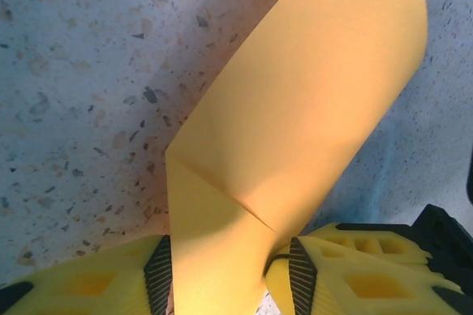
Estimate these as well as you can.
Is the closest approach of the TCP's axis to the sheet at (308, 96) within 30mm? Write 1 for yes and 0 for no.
0
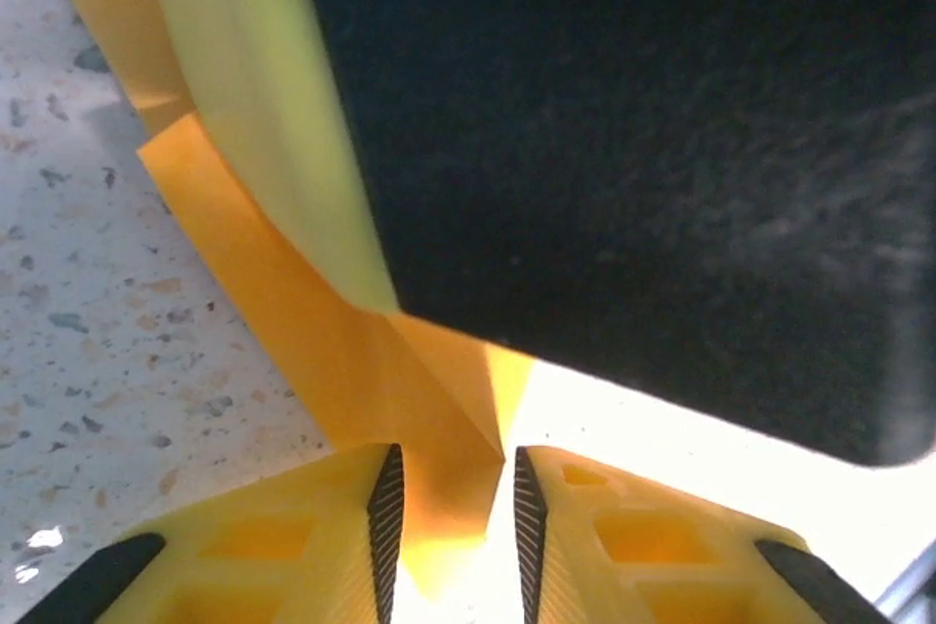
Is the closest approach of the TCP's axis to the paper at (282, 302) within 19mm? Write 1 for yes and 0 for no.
0
